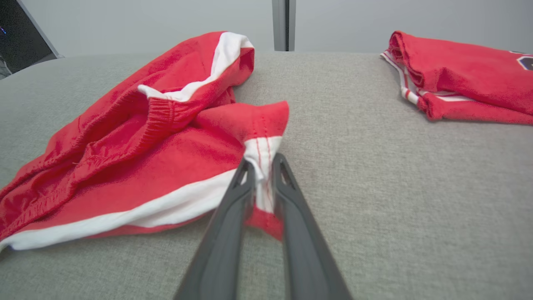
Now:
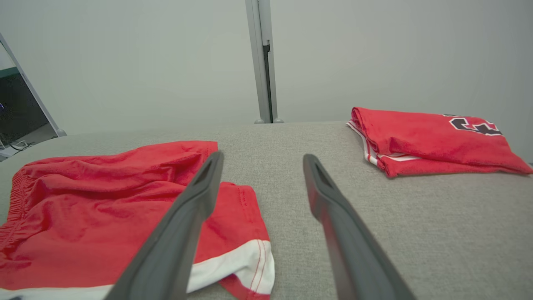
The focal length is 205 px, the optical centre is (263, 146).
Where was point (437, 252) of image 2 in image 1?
[482, 216]
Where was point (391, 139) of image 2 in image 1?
[443, 70]
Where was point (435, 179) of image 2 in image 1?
[489, 128]
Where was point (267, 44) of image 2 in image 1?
out of view
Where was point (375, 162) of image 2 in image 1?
[415, 100]
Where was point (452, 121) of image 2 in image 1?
[521, 60]
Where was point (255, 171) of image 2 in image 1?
[260, 101]
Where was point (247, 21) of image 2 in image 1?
out of view
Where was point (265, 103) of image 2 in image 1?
[281, 31]
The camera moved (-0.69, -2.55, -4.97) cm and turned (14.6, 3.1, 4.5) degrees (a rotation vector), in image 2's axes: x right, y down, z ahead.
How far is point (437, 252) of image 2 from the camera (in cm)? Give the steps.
In image 1: (482, 216)
Lens distortion: too large to triangulate
Estimated depth ≈ 17.5 cm
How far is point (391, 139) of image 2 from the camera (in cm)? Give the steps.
In image 1: (443, 70)
Lens distortion: too large to triangulate
Estimated depth ≈ 27.1 cm
